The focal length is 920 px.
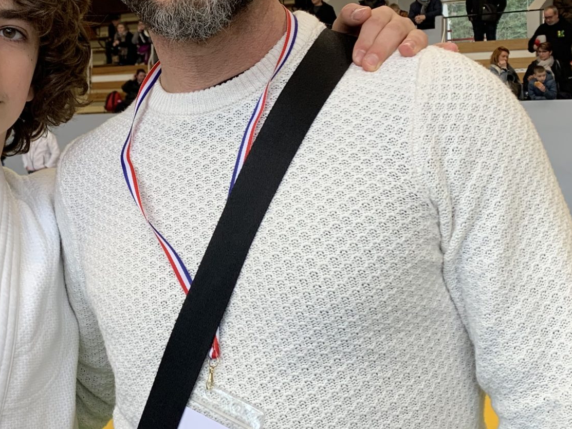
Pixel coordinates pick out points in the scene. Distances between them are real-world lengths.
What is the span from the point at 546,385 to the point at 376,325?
0.24 meters

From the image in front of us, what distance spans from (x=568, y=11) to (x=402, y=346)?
50.6 ft

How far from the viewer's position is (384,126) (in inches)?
56.9

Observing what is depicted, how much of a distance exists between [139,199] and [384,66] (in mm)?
474

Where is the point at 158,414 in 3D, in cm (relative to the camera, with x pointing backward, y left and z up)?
(-145, 20, -31)

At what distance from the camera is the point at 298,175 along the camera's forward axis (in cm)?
145

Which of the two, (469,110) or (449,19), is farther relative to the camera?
(449,19)

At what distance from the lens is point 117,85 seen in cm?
1878

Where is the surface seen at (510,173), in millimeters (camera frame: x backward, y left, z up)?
(-1386, -319, 61)

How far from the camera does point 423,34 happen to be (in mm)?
1558

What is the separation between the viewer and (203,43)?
61.6 inches

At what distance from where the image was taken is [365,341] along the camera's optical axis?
1.42 meters

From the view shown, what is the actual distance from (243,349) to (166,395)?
0.46 ft

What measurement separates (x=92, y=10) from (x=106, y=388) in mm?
24417

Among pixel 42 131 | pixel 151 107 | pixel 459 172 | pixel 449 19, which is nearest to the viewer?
pixel 459 172

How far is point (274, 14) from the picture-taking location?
5.46 feet

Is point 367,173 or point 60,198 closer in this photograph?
point 367,173

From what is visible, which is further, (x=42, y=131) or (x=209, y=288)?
(x=42, y=131)

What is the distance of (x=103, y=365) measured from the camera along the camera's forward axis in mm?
1864

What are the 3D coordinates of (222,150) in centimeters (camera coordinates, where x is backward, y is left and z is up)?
(-156, 11, 11)

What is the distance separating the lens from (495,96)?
4.77ft

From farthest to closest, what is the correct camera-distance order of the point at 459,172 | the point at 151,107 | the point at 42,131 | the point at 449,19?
the point at 449,19, the point at 42,131, the point at 151,107, the point at 459,172

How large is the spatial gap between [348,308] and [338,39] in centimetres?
49
